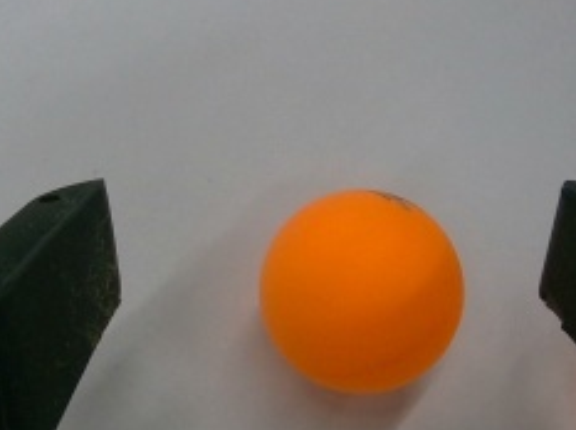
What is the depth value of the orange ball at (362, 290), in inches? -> 3.5 inches, roughly.
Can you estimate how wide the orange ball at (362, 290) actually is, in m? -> About 0.037 meters.
